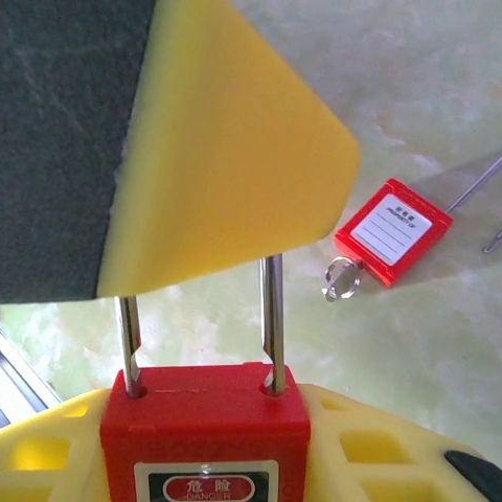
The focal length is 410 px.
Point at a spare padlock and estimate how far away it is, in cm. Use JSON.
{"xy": [393, 232], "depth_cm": 21.0}
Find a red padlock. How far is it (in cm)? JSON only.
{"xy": [205, 434], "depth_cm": 6.9}
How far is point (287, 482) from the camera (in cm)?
7.2
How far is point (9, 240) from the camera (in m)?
0.044
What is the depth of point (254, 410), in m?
0.073
